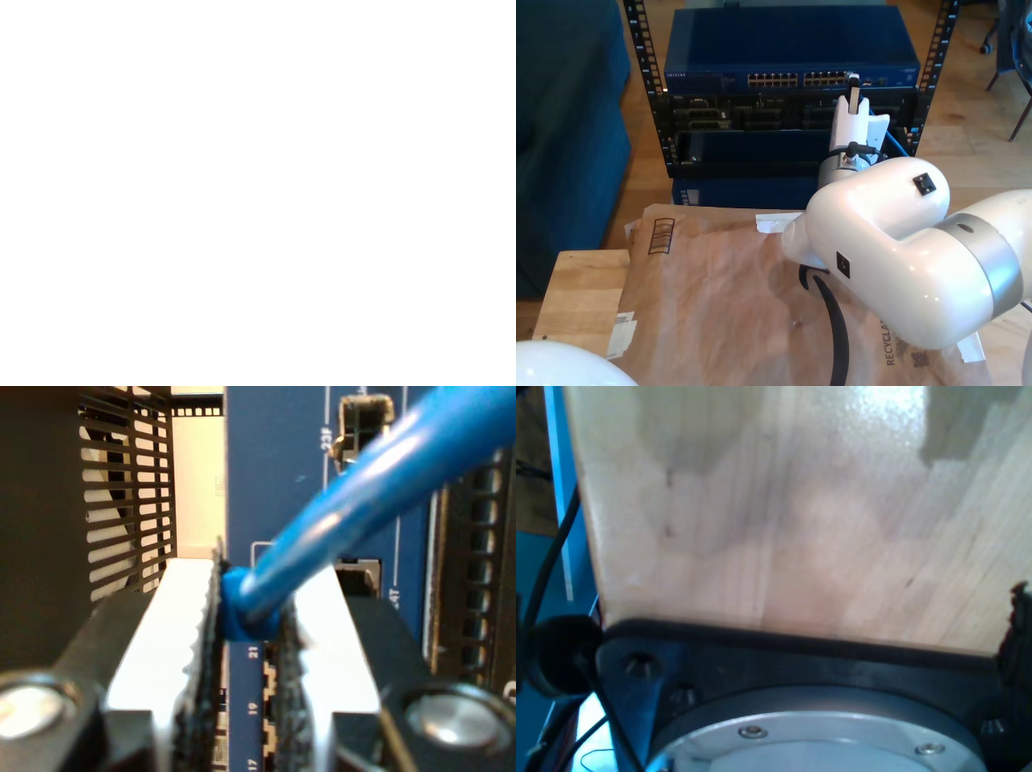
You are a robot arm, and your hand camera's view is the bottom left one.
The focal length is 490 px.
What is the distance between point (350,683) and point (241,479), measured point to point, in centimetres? Approx. 6.0 centimetres
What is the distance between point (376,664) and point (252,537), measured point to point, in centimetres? Approx. 5.1 centimetres
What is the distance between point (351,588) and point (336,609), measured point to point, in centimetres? Approx. 3.0 centimetres
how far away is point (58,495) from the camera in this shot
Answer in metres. Approx. 0.330 metres
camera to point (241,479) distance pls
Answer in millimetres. Approx. 112 millimetres
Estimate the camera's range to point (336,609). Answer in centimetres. Approx. 8.9 centimetres
